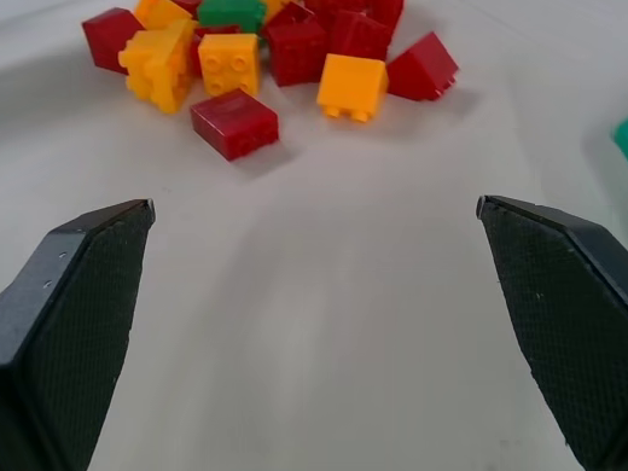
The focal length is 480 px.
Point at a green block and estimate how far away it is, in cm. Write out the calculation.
Position in the image: (219, 10)
Endpoints: (197, 13), (265, 13)
Size in the image = 265 - 197 = 68 px
Physical size ≈ 4.3 cm
Distance from the camera = focal length · physical size / size in the image = 480 · 4.3 / 68 = 30.4 cm
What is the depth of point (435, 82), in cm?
26.1
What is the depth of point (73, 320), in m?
0.065
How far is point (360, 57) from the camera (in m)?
0.272
